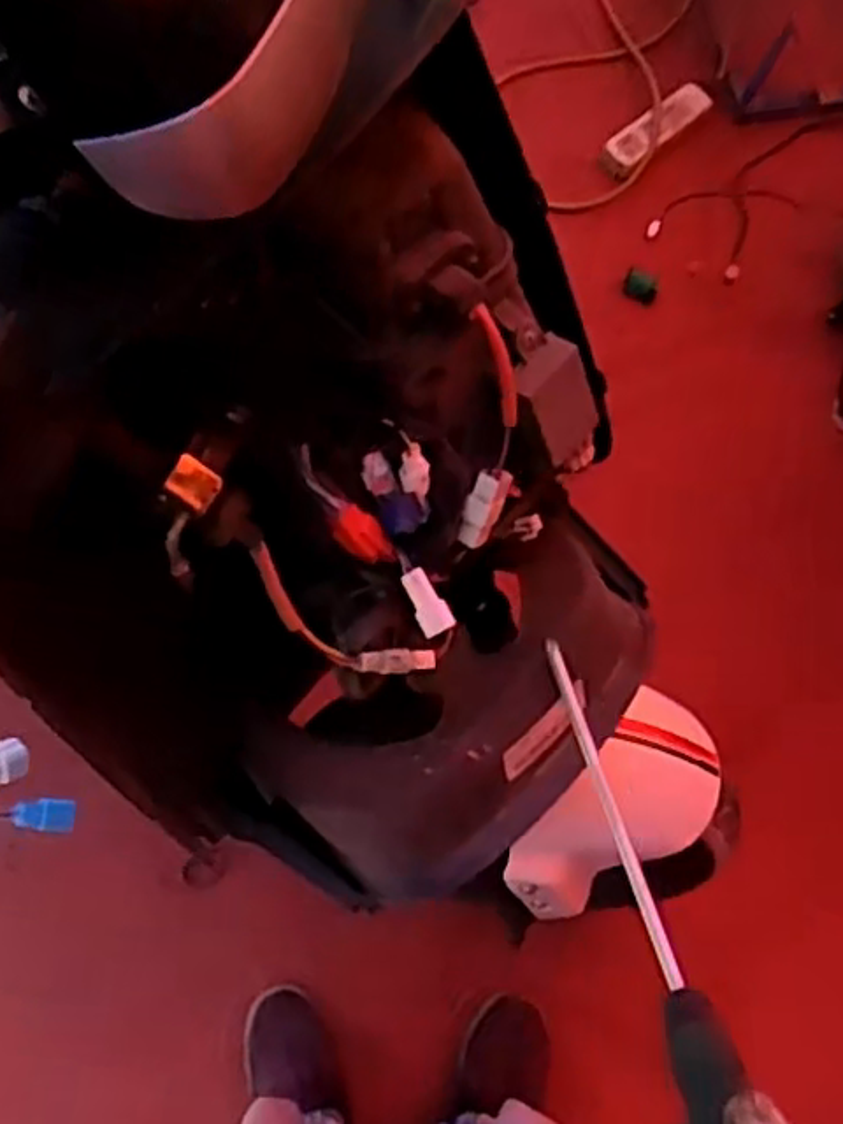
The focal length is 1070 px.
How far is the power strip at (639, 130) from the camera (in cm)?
160.2
